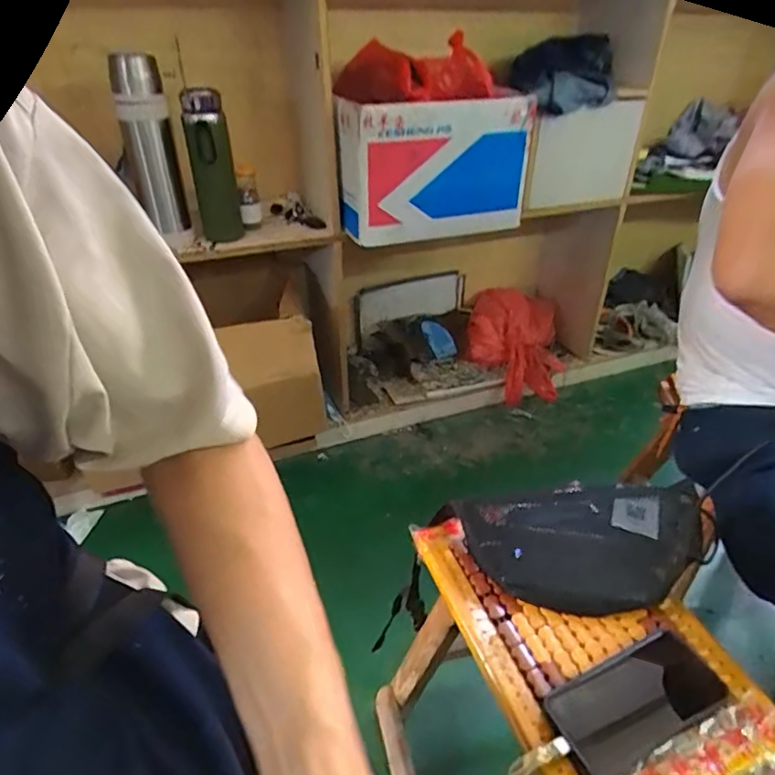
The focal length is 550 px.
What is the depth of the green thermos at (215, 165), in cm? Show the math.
Edge pixels: (197, 86), (227, 242)
True span across the line of sight ≈ 31.2 cm
Span in pixels = √((227 - 197)² + (242 - 86)²) = 159 px
Distance = focal length · true span / span in pixels = 550 · 31.2 / 159 = 107.9 cm
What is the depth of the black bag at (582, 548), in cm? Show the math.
Edge pixels: (430, 525), (698, 493)
True span across the line of sight ≈ 31.8 cm
Span in pixels = √((698 - 430)² + (525 - 493)²) = 270 px
Distance = focal length · true span / span in pixels = 550 · 31.8 / 270 = 64.8 cm
